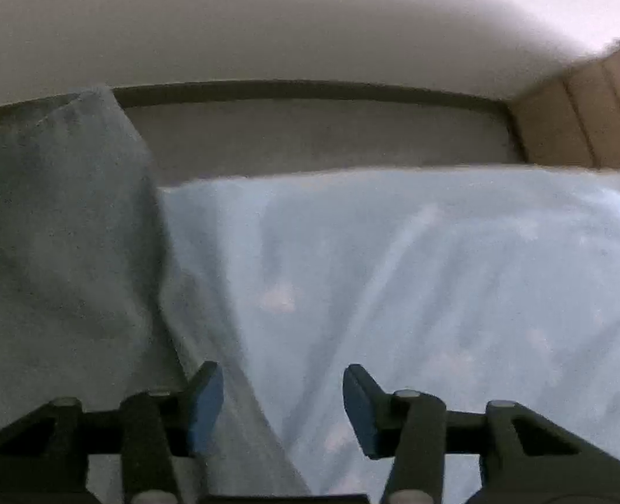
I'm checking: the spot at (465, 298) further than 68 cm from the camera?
no
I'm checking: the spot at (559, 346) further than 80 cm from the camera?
no
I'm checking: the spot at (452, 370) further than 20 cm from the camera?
yes
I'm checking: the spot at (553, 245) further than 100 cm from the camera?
no
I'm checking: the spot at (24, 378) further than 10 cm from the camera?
yes
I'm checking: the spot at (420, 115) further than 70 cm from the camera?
yes
